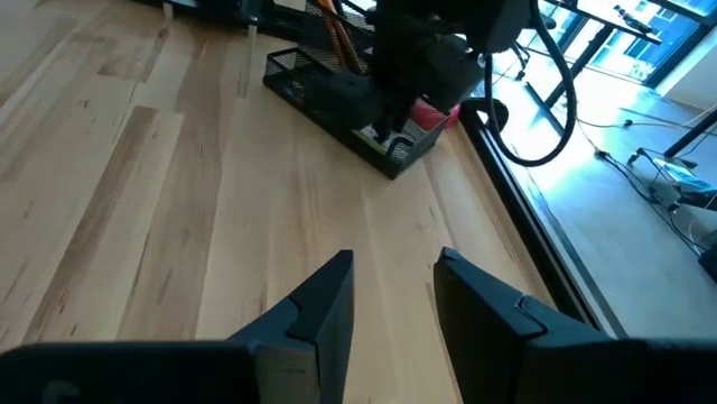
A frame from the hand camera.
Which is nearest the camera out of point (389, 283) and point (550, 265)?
Pretty sure it's point (389, 283).
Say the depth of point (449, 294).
I'd estimate 0.09 m.
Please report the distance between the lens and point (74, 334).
It's 0.21 m away.
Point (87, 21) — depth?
It's about 0.41 m away.
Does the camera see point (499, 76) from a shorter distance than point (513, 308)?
No.
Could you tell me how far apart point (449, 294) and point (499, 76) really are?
About 3.38 m, straight-line.
